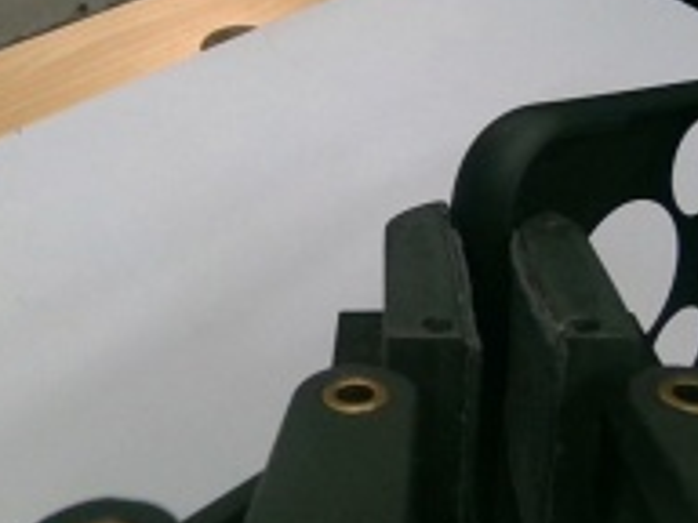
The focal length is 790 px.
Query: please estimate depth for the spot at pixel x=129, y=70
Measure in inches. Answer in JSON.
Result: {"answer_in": 18.5}
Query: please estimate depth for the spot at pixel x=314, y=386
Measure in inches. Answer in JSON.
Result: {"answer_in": 2.9}
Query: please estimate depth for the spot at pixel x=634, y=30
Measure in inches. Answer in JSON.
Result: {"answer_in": 19.3}
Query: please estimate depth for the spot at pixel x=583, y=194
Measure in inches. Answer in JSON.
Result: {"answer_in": 4.8}
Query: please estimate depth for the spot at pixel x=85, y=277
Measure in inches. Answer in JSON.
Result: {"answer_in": 13.5}
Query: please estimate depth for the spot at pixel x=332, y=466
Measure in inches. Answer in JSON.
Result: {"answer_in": 2.5}
